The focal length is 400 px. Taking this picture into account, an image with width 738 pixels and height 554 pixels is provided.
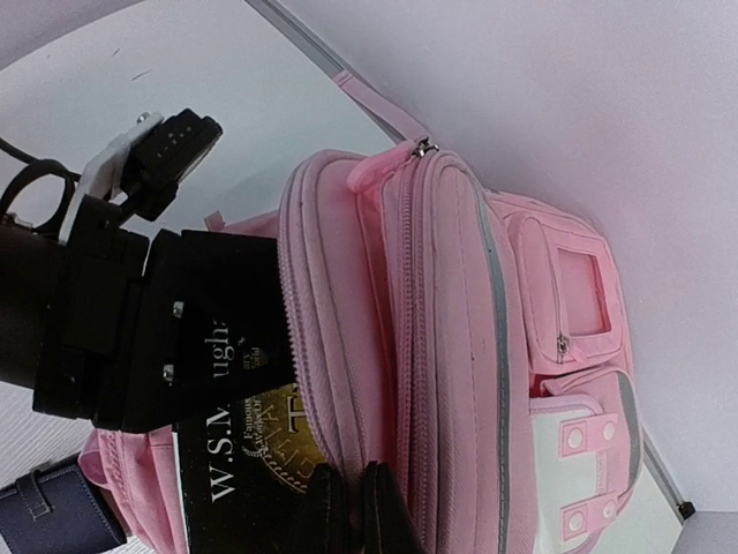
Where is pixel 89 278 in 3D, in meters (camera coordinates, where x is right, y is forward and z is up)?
(-0.083, 0.102, 0.000)

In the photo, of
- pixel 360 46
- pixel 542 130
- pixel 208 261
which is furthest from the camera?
pixel 360 46

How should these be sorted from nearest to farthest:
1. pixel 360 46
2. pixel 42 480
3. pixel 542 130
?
1. pixel 42 480
2. pixel 542 130
3. pixel 360 46

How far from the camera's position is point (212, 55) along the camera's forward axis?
402 millimetres

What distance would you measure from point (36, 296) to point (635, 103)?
400 millimetres

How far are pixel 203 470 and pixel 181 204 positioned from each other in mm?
275

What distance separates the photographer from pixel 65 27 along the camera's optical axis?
1.163ft

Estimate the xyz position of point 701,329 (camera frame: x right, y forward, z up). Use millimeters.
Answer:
(358, 308, -54)

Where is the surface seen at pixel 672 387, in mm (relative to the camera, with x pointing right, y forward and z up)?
(379, 368, -133)

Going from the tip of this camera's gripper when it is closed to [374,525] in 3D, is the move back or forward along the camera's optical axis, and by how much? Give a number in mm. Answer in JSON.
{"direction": "back", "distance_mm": 31}

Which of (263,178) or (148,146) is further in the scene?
(263,178)

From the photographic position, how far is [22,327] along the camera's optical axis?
91 mm

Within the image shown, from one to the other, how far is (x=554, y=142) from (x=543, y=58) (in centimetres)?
8.4

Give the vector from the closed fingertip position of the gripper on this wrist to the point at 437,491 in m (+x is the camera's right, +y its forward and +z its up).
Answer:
(0.018, 0.001, -0.006)

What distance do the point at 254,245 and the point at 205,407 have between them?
6.0 centimetres

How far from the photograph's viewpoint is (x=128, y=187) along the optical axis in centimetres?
14.2

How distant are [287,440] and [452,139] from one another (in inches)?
15.57

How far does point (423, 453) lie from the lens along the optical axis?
0.098m

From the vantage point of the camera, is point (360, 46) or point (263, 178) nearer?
point (263, 178)

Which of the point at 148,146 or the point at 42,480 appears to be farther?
the point at 42,480

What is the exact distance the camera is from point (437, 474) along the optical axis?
0.318ft

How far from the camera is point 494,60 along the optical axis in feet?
1.098

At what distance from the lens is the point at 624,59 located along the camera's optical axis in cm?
24.3

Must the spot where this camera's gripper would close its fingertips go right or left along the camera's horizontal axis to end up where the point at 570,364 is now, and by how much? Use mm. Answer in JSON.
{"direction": "right", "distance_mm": 128}

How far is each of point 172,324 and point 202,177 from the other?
27.1 centimetres

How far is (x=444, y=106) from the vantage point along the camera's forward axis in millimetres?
411

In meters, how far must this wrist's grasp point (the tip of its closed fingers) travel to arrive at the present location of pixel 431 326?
0.045
